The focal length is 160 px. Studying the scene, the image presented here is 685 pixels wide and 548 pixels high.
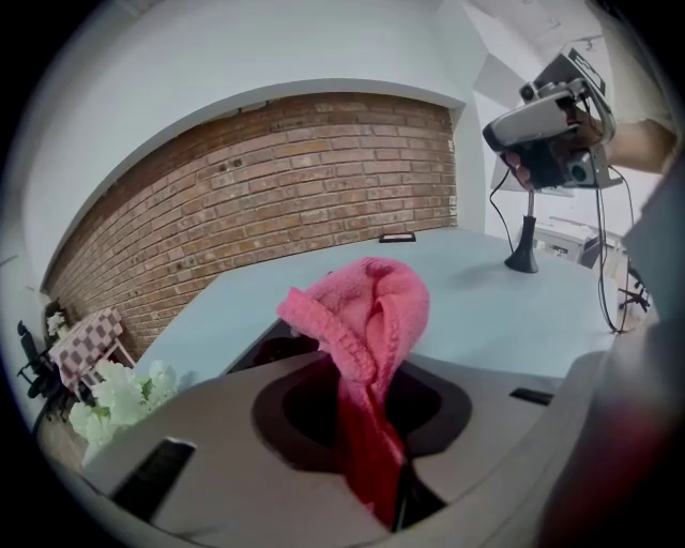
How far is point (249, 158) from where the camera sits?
52.2 cm

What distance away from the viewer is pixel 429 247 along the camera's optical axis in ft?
1.804

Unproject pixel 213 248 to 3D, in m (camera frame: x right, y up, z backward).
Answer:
(-0.623, 0.098, -0.606)

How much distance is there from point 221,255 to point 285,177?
454mm

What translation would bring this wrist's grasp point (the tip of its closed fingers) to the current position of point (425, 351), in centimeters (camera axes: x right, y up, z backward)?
(9.3, -5.6, -8.1)

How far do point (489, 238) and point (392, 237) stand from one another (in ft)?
1.477

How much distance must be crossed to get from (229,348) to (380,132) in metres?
0.906

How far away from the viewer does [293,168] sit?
57.9 centimetres

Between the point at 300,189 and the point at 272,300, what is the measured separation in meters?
0.480

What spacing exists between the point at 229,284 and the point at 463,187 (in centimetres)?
115.7

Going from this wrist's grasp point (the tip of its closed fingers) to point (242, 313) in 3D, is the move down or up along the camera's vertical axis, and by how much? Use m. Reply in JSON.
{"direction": "down", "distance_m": 0.045}

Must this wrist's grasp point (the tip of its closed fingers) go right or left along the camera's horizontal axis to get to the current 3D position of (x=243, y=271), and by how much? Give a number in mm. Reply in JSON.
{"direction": "left", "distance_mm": 455}

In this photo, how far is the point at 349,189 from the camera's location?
659 millimetres

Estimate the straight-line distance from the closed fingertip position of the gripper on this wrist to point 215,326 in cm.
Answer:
34.7

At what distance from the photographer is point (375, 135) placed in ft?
1.932

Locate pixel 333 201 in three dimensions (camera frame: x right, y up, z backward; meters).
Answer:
(-0.071, 0.296, -0.661)

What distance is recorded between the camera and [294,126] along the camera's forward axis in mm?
513

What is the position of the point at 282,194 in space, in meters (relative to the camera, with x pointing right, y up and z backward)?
(-0.282, 0.317, -0.605)

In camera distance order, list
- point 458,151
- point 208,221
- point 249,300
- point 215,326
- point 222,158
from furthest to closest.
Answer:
point 458,151 → point 208,221 → point 222,158 → point 249,300 → point 215,326

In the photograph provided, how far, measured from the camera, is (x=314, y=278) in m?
0.447

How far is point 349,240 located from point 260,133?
0.609 metres

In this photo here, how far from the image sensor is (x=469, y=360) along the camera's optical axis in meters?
0.162

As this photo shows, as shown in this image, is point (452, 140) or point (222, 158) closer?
point (222, 158)

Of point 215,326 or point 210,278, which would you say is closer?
point 215,326

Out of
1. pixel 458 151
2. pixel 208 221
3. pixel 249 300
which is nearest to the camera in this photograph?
pixel 249 300

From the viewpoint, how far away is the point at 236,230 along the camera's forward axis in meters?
0.609

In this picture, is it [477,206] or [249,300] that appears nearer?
[249,300]
